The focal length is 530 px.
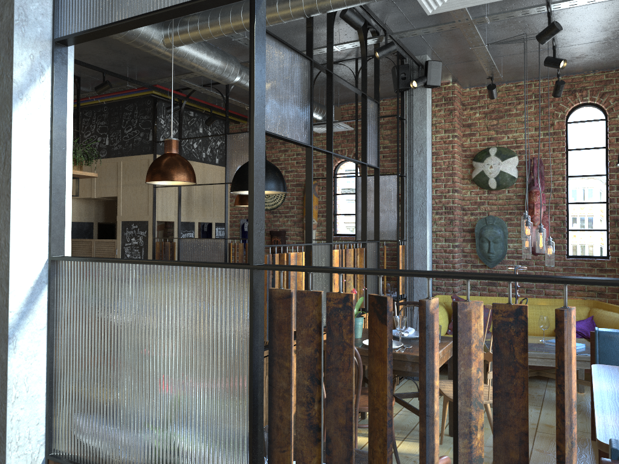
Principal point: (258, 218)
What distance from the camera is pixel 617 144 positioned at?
5834mm

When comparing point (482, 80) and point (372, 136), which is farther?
point (482, 80)

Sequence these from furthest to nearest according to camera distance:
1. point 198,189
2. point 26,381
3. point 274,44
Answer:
point 198,189 → point 274,44 → point 26,381

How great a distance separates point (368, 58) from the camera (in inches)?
218

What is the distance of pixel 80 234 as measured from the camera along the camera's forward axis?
796 cm

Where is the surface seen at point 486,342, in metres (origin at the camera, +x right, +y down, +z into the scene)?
(2.07, 1.13, 4.83)

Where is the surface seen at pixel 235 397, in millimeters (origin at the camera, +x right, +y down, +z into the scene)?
(-55, 426, 1268)

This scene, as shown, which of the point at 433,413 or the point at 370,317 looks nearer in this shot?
the point at 433,413

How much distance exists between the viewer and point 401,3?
4236mm

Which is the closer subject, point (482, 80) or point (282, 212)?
point (482, 80)

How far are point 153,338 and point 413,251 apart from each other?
4455 millimetres

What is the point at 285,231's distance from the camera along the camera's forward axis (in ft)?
25.8

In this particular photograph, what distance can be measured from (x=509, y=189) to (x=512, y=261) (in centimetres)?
87

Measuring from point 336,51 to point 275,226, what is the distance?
328cm

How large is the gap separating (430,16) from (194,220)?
436 centimetres

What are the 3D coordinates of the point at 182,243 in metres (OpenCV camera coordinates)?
(-0.96, 0.32, 6.72)

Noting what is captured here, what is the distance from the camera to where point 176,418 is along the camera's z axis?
4.46 feet

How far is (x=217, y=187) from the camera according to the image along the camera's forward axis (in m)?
8.23

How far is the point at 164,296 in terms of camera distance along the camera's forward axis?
139 cm

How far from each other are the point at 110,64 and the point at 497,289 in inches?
205

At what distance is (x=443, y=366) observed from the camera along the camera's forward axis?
599 centimetres

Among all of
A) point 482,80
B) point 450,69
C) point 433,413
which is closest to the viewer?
point 433,413

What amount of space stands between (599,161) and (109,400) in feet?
20.8
